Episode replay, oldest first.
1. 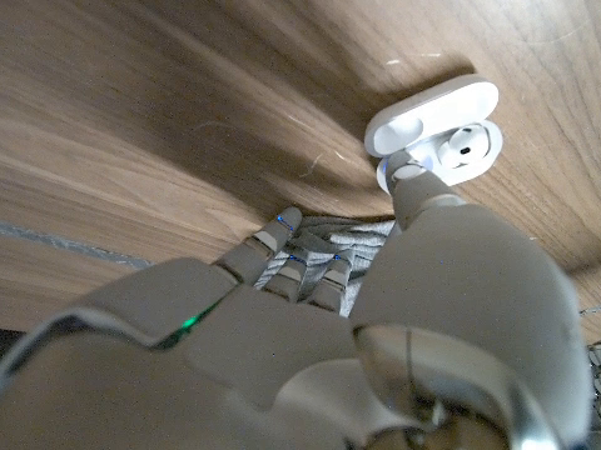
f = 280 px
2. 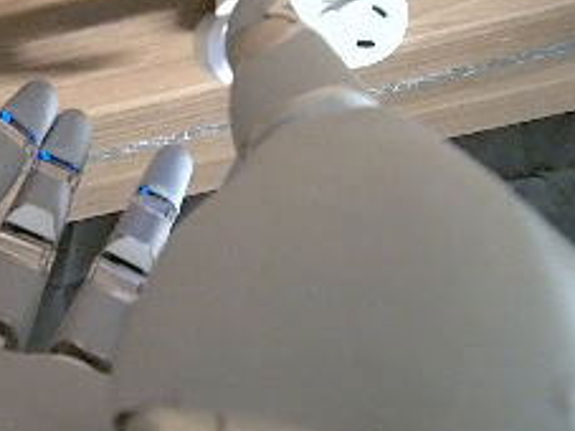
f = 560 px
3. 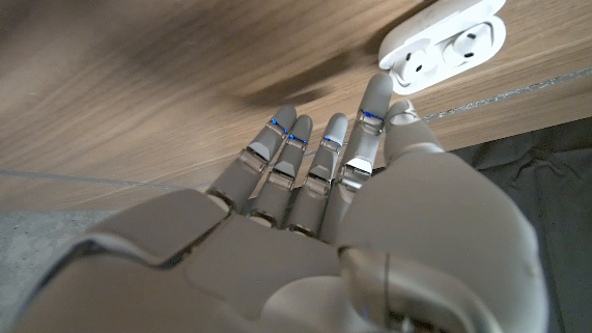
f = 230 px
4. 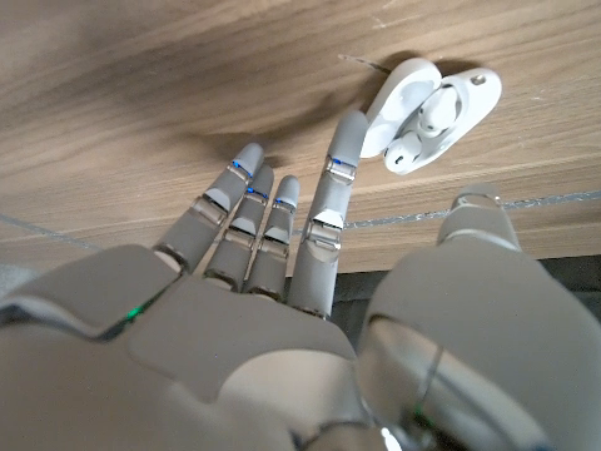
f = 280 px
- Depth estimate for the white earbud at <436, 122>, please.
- 14.3 centimetres
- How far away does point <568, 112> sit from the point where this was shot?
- 17.3 centimetres
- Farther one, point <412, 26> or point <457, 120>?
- point <457, 120>
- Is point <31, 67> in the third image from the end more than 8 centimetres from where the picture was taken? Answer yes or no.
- yes
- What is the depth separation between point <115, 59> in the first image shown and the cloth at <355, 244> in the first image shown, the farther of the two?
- 6.0 centimetres
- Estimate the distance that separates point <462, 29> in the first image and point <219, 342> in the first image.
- 12.8 centimetres
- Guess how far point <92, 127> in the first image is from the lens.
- 14.9 centimetres
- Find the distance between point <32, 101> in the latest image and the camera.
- 14.5 centimetres
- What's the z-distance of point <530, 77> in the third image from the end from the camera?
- 45.8 centimetres
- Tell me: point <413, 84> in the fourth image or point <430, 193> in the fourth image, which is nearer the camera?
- point <413, 84> in the fourth image
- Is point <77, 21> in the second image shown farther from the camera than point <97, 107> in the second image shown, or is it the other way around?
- point <97, 107> in the second image shown
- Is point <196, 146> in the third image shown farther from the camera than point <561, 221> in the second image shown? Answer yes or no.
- no
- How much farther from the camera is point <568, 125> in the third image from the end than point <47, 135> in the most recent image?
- 55.9 centimetres
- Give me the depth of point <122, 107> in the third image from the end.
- 25.0 centimetres
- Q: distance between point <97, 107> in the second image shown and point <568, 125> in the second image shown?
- 60.9 centimetres
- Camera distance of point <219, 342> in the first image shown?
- 6.4 centimetres
